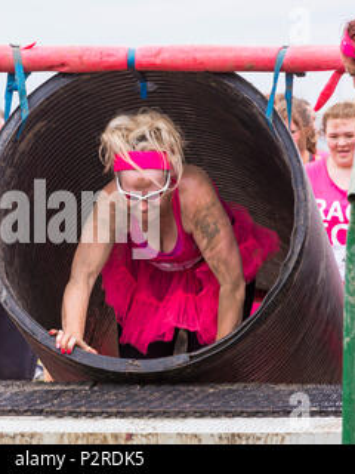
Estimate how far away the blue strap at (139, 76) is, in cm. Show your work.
Opposite edges: (128, 49), (146, 98)
Real size ~ 19.9 cm
Apparent size = sqrt((146 - 128)**2 + (98 - 49)**2) = 52 px
Focal length ~ 2030 px
Depth = focal length * real size / apparent size = 2030 * 19.9 / 52 = 776.9 cm
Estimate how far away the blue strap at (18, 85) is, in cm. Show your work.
Opposite edges: (19, 46), (18, 136)
Real size ~ 34.6 cm
Apparent size = sqrt((19 - 18)**2 + (136 - 46)**2) = 90 px
Depth = focal length * real size / apparent size = 2030 * 34.6 / 90 = 780.4 cm
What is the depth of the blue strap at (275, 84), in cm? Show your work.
Opposite edges: (286, 46), (271, 124)
Real size ~ 30.3 cm
Apparent size = sqrt((286 - 271)**2 + (124 - 46)**2) = 79 px
Depth = focal length * real size / apparent size = 2030 * 30.3 / 79 = 778.6 cm
